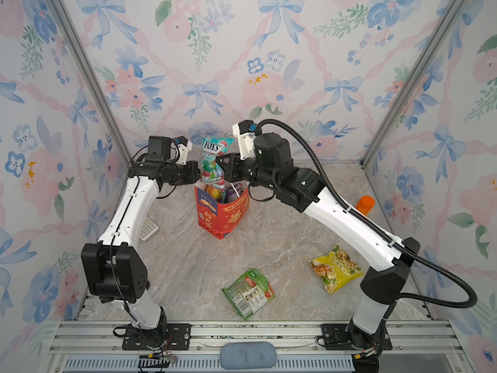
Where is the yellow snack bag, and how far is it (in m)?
(335, 269), 0.854 m
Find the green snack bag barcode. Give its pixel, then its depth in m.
(250, 292), 0.829 m
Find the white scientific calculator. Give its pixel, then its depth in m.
(148, 228), 0.979 m
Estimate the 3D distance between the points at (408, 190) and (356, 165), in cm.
30.0
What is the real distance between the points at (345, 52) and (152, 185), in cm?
81.7
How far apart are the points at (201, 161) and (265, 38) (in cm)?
49.3
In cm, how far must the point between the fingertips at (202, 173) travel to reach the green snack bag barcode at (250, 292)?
43.1
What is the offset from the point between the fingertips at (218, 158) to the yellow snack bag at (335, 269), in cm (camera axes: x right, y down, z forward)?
39.6, 36.4, 17.8
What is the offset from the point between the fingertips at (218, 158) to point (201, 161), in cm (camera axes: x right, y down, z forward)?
-5.3, 0.3, 5.8
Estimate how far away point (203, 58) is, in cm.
89.7
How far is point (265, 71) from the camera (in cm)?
92.5
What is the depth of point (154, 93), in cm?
99.4
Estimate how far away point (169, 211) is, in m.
1.054
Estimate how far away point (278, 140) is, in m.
0.494
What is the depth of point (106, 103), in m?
1.004
